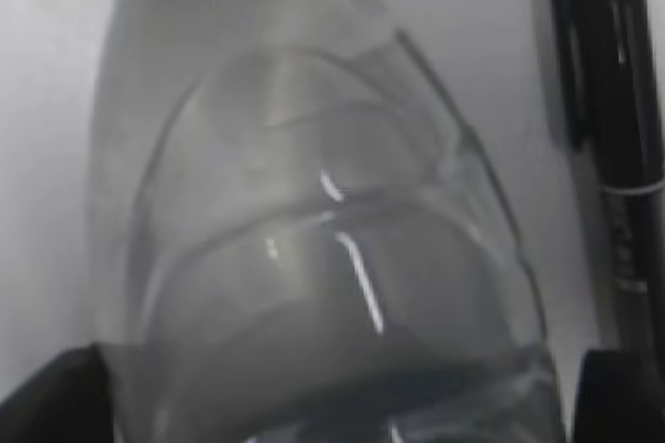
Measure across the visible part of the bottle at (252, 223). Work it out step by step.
Real size ≈ 6.9 cm
Edge pixels: (91, 255), (495, 175)
Apparent size = sqrt((495 - 91)^2 + (255 - 175)^2) = 412 px
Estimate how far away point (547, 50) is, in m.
0.143
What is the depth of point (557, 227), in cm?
15.2
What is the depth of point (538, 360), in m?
0.155
